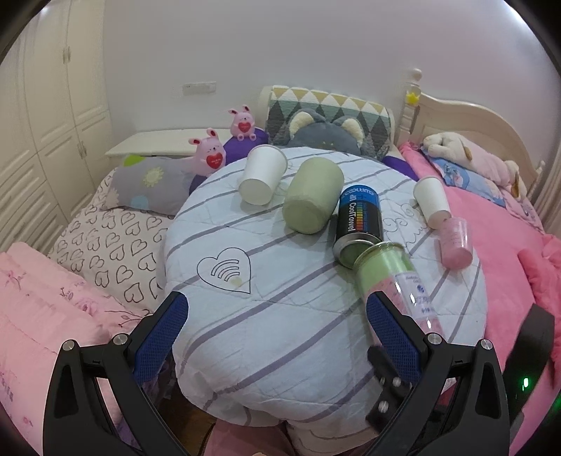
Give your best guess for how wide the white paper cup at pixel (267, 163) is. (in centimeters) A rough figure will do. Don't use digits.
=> six centimetres
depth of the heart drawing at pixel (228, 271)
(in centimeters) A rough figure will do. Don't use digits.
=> twenty-four centimetres
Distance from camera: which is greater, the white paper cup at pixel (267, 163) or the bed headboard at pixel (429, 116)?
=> the bed headboard
